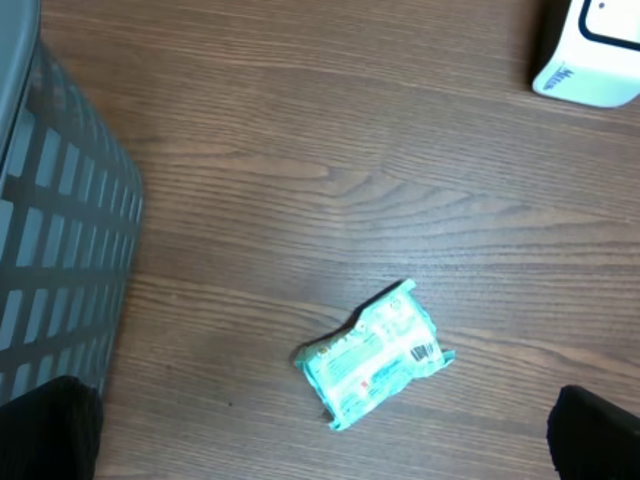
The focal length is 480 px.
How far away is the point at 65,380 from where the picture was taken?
0.295ft

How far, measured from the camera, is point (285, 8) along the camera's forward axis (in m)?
0.441

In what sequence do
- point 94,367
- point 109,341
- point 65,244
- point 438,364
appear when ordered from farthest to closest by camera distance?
point 438,364, point 109,341, point 94,367, point 65,244

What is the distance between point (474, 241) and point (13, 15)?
37.3 centimetres

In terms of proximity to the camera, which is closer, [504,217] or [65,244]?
[65,244]

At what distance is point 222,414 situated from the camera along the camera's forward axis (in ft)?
1.329

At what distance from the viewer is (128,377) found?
1.327 feet

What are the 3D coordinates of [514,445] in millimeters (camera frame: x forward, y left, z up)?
(411, -169, -178)

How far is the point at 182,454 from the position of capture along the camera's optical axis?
0.401 meters

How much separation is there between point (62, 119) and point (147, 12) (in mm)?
274

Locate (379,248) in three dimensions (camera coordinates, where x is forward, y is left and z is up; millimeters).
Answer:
(422, -53, -8)

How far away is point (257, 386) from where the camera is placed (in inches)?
16.07

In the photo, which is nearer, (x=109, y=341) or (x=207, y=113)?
(x=109, y=341)

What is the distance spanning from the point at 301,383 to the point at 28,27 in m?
0.335

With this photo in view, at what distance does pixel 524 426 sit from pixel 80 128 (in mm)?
409

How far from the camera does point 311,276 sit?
0.418 meters

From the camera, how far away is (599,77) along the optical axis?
392 millimetres

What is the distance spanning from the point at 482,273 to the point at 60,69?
35.1 cm

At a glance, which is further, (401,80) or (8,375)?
(401,80)

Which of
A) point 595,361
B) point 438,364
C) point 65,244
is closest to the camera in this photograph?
point 65,244

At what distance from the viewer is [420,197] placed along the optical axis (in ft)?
1.404

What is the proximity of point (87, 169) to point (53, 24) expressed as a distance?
0.269m

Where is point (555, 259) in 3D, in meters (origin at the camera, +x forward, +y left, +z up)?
(0.427, -0.212, -0.017)
